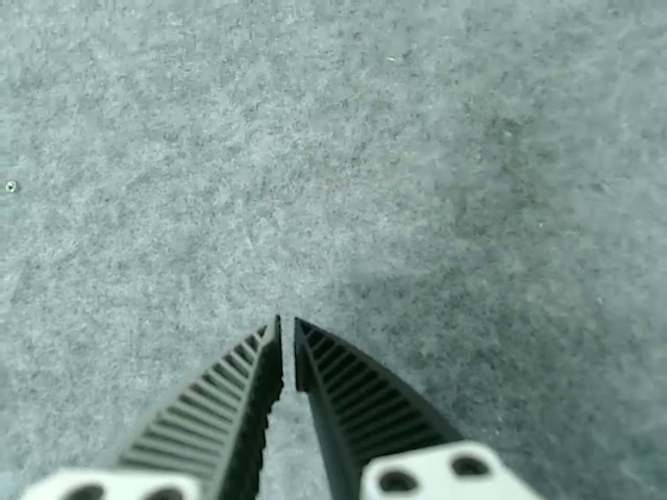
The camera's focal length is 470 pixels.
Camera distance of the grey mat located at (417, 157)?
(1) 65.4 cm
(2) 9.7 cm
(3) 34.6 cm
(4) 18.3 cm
4
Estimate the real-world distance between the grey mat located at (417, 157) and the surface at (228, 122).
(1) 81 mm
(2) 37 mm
1
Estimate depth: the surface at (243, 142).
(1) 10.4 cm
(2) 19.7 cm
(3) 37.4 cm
2
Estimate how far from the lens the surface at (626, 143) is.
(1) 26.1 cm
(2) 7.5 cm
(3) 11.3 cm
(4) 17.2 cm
4
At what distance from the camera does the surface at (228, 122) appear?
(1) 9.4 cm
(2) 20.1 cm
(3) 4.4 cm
2
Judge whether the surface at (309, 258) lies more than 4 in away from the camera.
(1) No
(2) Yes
2
